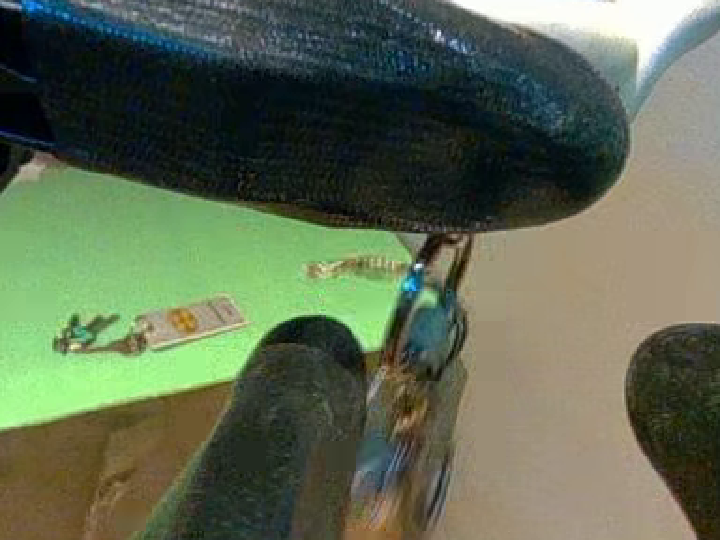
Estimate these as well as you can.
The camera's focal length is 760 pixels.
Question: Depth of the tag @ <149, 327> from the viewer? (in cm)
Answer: around 66 cm

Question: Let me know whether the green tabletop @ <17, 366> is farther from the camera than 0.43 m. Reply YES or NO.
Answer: YES

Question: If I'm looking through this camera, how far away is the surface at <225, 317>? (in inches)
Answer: around 26 in

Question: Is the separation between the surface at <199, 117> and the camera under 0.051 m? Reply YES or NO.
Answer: NO

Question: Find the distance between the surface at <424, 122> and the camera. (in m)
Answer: around 0.08 m

